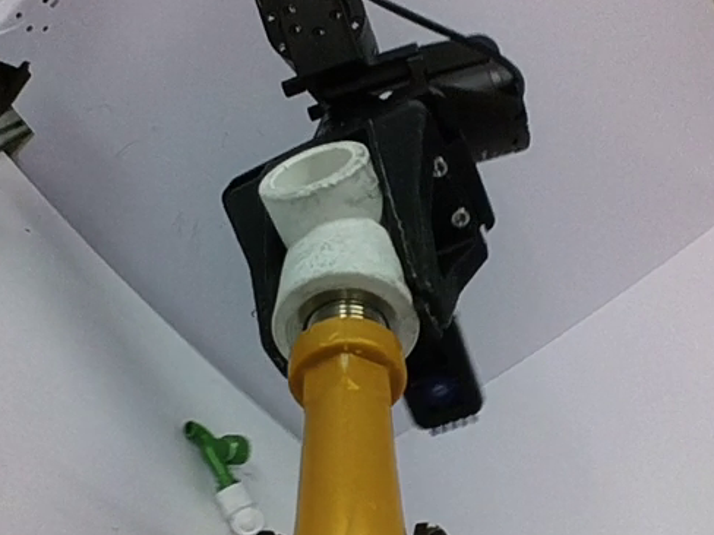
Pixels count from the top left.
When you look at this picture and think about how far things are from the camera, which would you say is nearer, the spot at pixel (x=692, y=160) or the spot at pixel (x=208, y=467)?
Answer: the spot at pixel (x=208, y=467)
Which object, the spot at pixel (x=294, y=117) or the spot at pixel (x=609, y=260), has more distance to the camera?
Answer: the spot at pixel (x=609, y=260)
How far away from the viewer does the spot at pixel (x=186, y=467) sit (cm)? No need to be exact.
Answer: approximately 51cm
